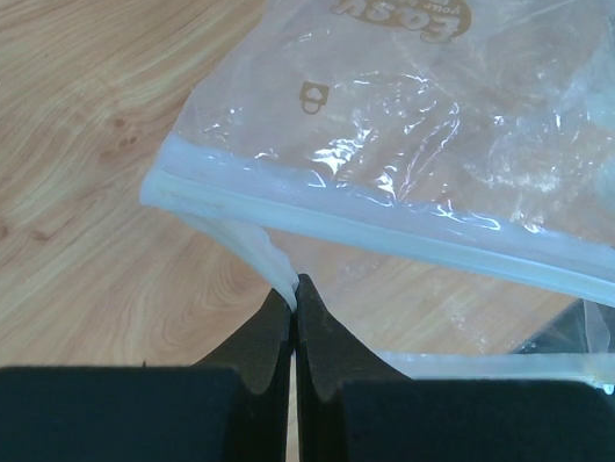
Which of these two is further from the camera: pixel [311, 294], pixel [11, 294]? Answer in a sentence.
I'd go with pixel [11, 294].
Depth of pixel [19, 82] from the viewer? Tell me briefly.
231 mm or so.
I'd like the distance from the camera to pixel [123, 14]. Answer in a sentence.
Pixel [123, 14] sits about 233 mm away.
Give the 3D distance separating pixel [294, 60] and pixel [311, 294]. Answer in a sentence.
It comes to 156 mm.
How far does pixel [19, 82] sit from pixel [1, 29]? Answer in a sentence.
I'd say 27 mm.
